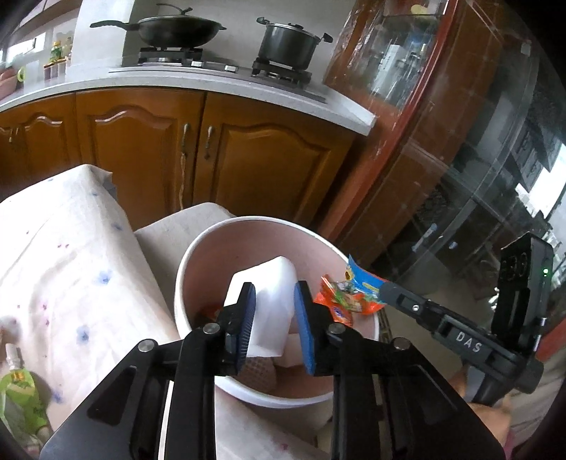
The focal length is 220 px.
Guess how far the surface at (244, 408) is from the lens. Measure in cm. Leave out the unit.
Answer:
12.7
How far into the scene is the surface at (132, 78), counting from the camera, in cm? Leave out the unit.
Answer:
36.6
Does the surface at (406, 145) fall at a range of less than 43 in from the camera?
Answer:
Yes.
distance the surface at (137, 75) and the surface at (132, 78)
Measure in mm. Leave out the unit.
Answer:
14
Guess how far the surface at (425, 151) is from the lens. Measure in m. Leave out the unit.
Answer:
0.462
